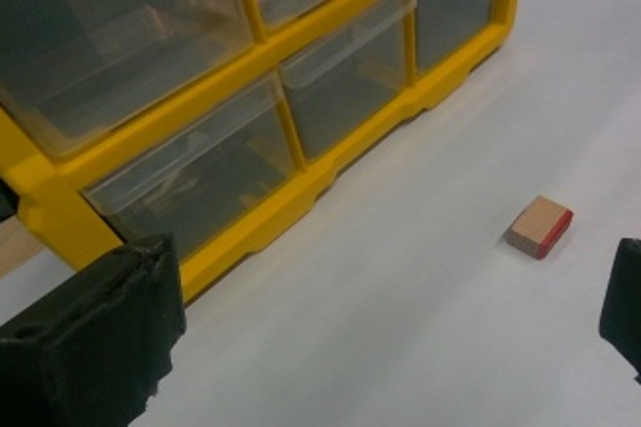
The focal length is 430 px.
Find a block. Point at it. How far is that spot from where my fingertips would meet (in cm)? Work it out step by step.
Where the fingertips would meet: at (388, 264), depth ≈ 11.4 cm
Block: at (541, 227), depth ≈ 26.0 cm
Ahead = object depth - fingertip depth = 26.0 - 11.4 = 14.6 cm
Right of the fingertips ≈ 10.6 cm
Down from the fingertips ≈ -1.3 cm
Total distance = √(ahead² + right² + down²) = √(14.6² + 10.6² + (-1.3)²) = 18.1 cm
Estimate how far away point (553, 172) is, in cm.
30.5
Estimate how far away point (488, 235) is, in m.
0.280
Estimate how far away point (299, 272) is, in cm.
28.4
